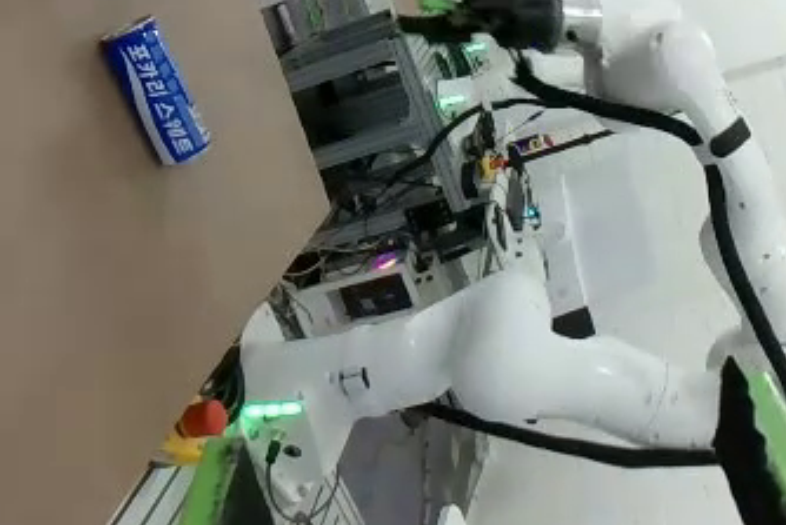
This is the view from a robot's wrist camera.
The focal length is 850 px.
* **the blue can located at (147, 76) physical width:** 5 centimeters
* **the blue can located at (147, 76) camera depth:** 72 centimeters
